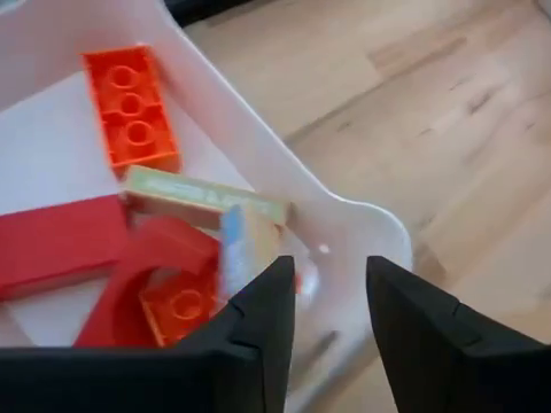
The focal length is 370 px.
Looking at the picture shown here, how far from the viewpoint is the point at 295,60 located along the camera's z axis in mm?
249

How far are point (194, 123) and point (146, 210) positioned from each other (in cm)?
5.9

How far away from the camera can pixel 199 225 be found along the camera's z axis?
0.185 m

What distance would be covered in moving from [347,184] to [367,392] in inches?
4.62

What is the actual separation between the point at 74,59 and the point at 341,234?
164mm

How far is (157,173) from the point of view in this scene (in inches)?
6.82

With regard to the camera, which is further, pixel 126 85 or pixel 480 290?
pixel 480 290

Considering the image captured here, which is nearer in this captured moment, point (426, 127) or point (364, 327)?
point (364, 327)

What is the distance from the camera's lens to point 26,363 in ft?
0.121

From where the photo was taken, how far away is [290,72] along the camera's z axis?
0.245 metres

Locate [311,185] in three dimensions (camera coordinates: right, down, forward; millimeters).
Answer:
(16, -9, 160)

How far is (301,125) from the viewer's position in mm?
234

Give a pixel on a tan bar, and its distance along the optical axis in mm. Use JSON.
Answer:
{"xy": [200, 192], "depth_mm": 174}

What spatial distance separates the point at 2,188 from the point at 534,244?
31.2 centimetres

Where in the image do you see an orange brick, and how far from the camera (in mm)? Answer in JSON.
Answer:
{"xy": [131, 109], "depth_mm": 192}

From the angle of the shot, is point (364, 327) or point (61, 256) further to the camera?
point (61, 256)

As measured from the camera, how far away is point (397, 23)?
27.8cm

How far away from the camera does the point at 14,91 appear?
0.625 ft

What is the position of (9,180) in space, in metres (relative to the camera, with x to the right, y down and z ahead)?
(-0.129, -0.013, 0.186)
